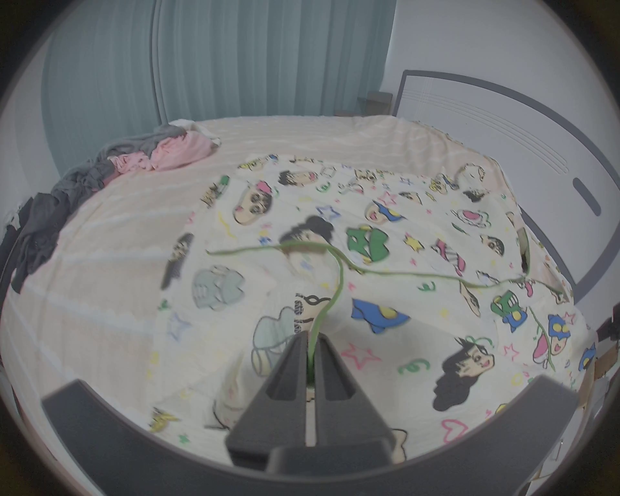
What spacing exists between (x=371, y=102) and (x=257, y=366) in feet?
5.289

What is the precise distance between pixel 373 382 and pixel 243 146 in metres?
0.502

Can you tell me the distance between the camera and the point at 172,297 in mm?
107

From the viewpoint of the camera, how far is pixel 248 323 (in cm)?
10.5

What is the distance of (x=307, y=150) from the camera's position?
0.360 m

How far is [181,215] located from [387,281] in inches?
9.73

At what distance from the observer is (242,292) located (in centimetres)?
11.4

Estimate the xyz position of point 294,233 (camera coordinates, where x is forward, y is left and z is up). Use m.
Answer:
(0.159, 0.014, 0.014)

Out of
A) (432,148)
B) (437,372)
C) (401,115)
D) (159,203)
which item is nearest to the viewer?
(437,372)

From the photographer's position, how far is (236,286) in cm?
11.7

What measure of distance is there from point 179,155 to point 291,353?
416mm

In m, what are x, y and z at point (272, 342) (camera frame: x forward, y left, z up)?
(0.099, 0.024, -0.061)

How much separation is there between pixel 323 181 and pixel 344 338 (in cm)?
20.9

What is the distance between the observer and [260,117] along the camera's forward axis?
2.553 ft

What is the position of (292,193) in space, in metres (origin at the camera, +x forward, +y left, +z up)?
(0.210, 0.022, 0.070)

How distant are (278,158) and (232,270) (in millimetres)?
252

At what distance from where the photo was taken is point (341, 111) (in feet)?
3.922

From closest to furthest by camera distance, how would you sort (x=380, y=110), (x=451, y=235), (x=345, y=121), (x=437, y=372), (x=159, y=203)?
(x=437, y=372)
(x=451, y=235)
(x=159, y=203)
(x=345, y=121)
(x=380, y=110)

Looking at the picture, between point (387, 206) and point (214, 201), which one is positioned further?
point (387, 206)

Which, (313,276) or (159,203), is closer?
(313,276)

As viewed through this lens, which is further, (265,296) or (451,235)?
(451,235)

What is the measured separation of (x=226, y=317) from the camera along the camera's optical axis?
104mm

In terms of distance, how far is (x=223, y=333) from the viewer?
0.098 m
